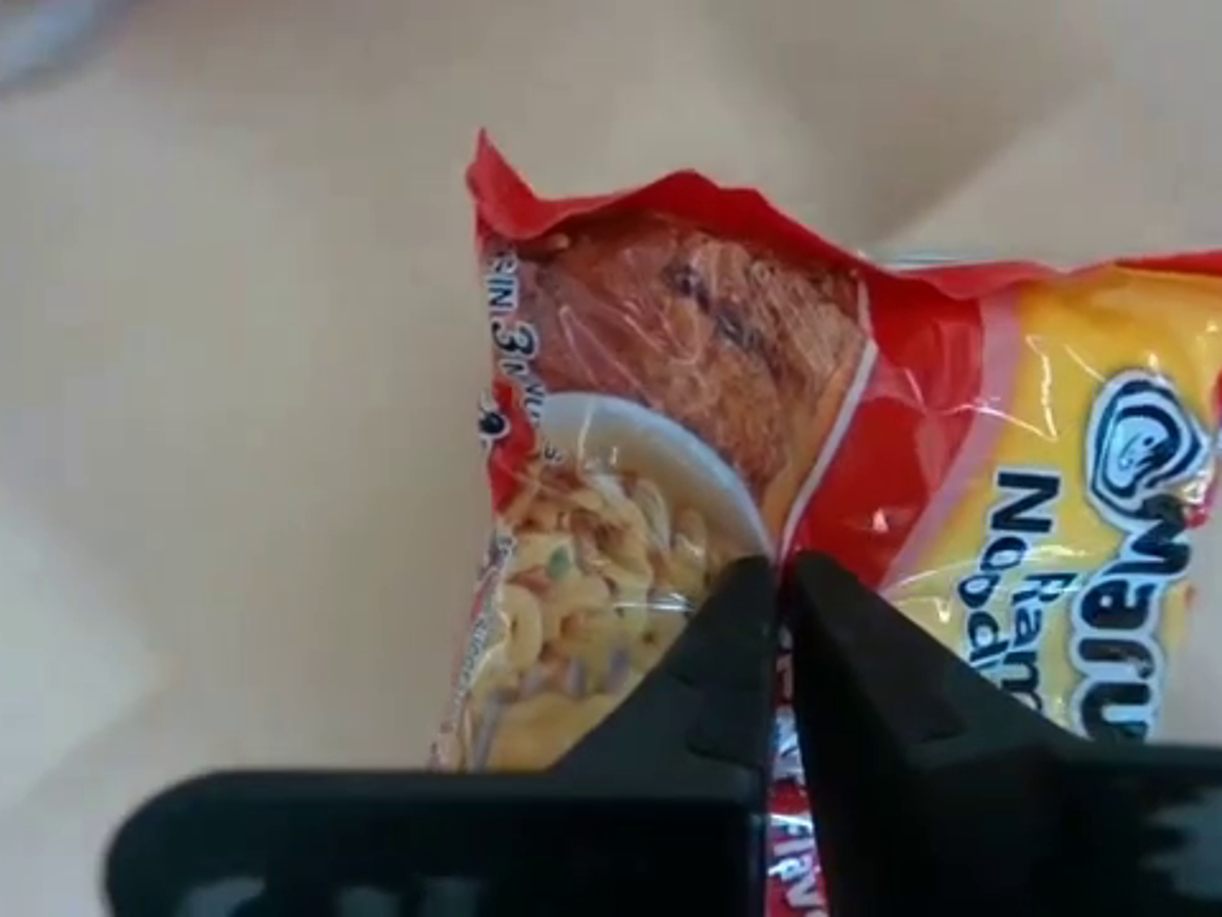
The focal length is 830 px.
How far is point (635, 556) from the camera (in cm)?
10.2
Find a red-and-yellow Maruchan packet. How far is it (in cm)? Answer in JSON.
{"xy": [953, 421], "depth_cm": 10.4}
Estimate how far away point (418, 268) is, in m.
0.130
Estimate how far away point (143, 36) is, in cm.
12.8
